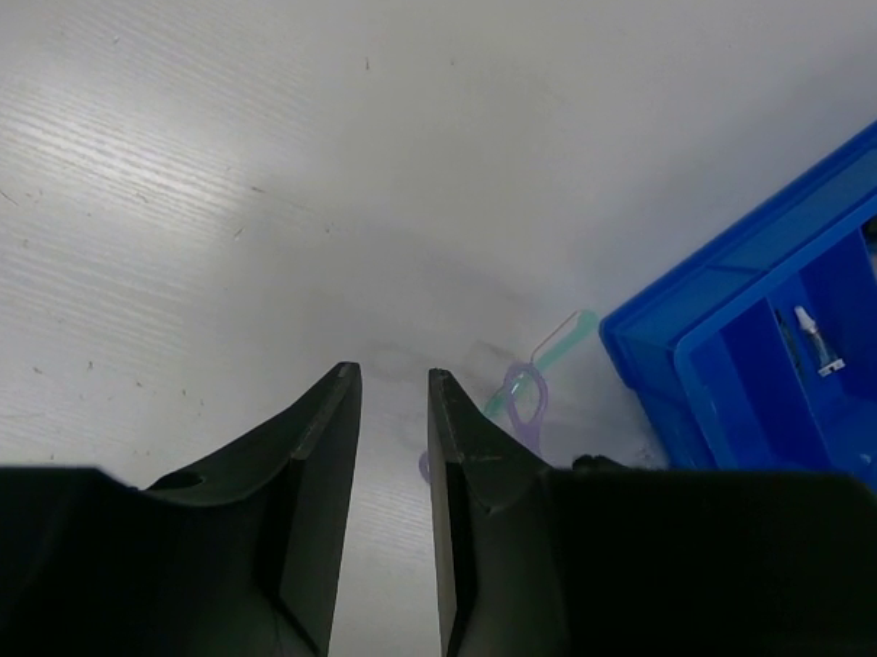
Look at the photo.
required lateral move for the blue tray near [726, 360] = right
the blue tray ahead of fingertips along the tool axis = 16 centimetres
